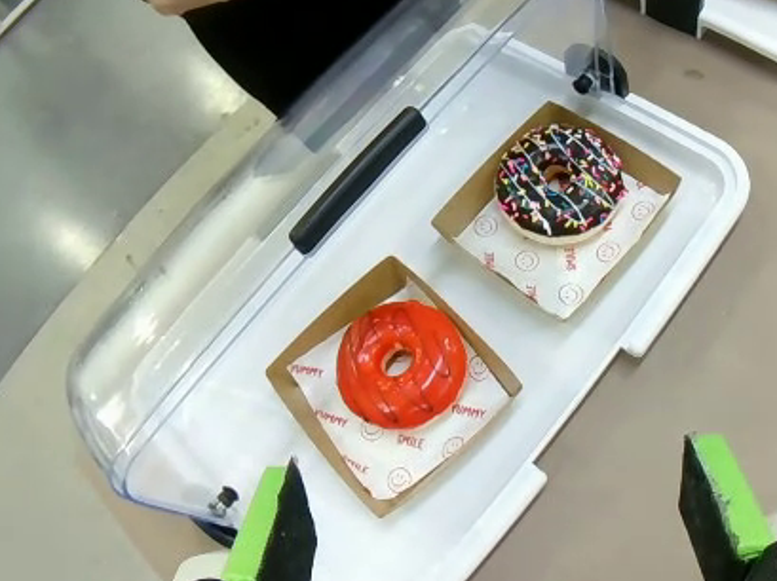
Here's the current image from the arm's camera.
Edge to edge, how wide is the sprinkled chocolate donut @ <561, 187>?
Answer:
about 92 mm
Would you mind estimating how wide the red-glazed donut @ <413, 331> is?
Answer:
about 91 mm
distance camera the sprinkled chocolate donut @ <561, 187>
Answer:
about 496 mm
